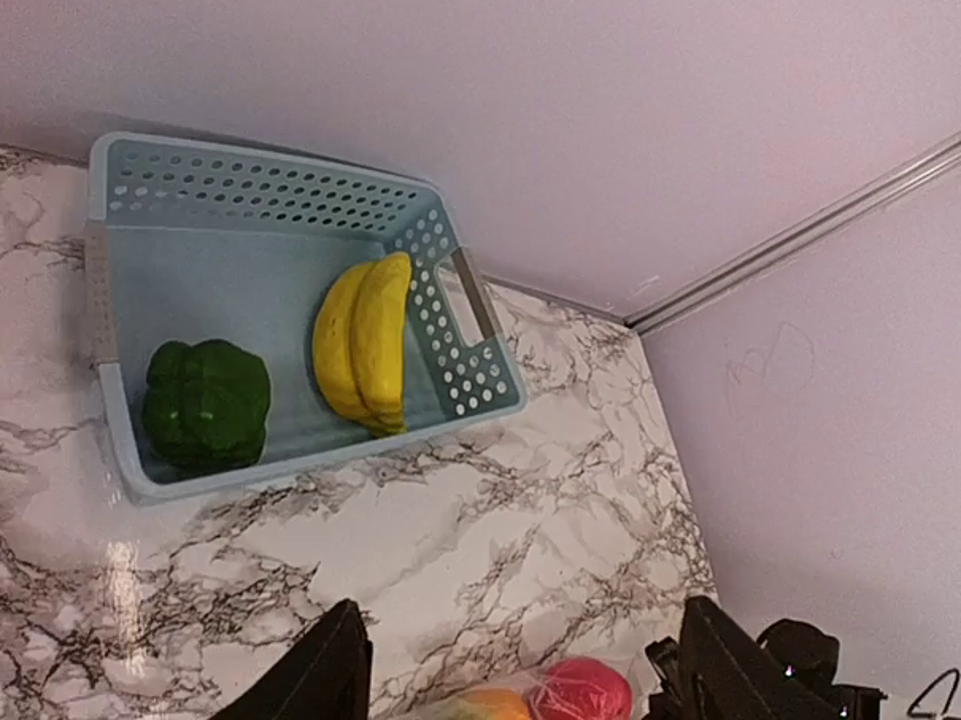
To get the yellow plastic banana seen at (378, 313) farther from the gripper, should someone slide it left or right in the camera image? left
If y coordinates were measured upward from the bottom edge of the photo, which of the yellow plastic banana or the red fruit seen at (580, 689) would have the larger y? the yellow plastic banana
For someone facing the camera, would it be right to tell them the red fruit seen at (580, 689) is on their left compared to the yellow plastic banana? yes
